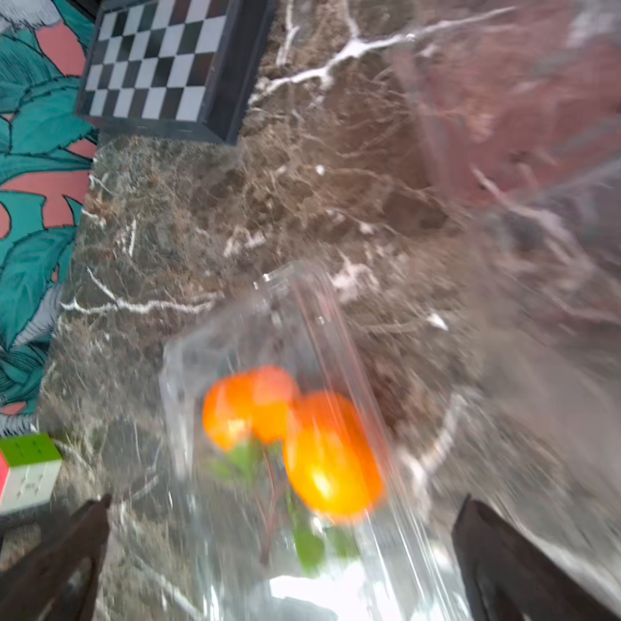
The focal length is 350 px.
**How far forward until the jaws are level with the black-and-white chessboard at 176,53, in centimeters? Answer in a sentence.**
The along-axis distance from the fingertips to the black-and-white chessboard at 176,53 works out to 32.3 centimeters.

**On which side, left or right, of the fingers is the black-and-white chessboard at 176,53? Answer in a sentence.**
Relative to the gripper, the black-and-white chessboard at 176,53 is on the left.

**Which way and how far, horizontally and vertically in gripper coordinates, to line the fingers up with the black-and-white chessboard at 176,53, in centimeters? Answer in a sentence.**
To center the black-and-white chessboard at 176,53 on the tool axis, the gripper moves 9.8 centimeters to the left and 14.9 centimeters up.

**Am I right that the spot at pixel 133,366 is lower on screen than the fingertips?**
No.

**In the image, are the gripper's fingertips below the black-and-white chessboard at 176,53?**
Yes.

